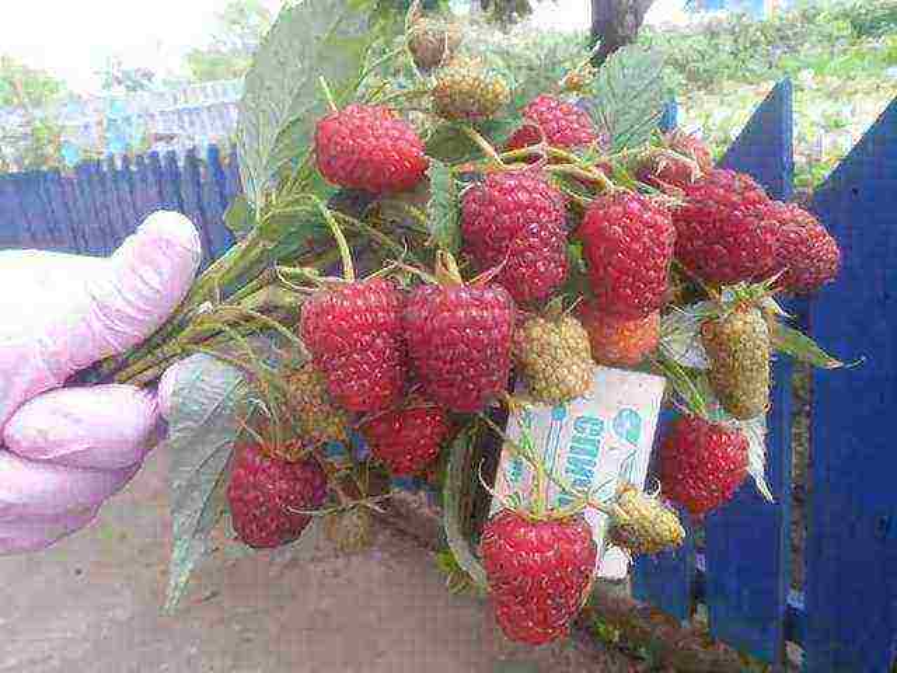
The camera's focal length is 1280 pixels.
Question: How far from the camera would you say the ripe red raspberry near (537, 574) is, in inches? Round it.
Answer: Roughly 12 inches.

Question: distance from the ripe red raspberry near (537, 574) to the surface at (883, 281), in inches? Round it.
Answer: Roughly 12 inches.

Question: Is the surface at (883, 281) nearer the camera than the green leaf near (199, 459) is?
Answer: No.

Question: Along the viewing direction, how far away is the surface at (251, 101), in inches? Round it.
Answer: Roughly 15 inches.

